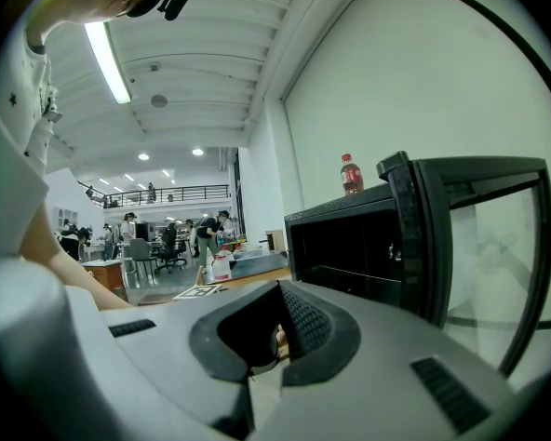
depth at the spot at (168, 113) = 154 cm
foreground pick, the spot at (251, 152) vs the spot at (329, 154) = the spot at (329, 154)
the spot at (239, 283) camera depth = 94 cm
